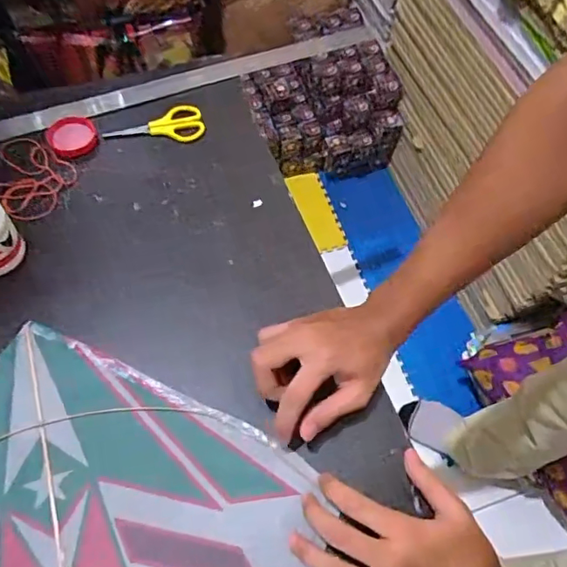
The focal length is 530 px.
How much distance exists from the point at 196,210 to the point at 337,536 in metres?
0.347

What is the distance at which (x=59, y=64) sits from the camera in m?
1.319

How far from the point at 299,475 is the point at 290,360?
99mm

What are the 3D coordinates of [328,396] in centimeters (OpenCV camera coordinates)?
(3.8, 9.5, 44.0)

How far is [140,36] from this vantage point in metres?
1.253

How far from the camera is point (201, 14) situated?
1291 mm

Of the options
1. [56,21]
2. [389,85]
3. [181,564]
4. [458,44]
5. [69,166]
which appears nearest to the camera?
[181,564]

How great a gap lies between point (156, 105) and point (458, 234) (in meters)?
0.404

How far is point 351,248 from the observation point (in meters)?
1.408

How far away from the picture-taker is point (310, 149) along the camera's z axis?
4.738 ft

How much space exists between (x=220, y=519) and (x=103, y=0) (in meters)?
1.181

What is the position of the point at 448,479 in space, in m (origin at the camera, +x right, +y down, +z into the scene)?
(0.367, 0.435, 1.164)

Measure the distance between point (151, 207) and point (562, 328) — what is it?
87.8 cm

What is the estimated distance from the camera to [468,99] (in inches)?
44.64

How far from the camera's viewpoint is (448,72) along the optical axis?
1123 millimetres

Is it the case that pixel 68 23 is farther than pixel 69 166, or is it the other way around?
pixel 68 23

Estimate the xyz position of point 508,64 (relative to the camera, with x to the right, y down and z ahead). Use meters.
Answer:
(0.433, -0.421, 1.017)

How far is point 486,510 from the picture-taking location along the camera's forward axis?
112.2 cm

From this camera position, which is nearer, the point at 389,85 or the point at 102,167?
the point at 102,167

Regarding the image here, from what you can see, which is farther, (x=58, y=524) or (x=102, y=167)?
(x=102, y=167)

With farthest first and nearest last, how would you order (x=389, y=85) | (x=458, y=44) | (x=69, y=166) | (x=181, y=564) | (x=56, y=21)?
(x=389, y=85) → (x=56, y=21) → (x=458, y=44) → (x=69, y=166) → (x=181, y=564)

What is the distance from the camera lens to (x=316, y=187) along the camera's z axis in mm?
1515

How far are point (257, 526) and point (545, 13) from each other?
0.844m
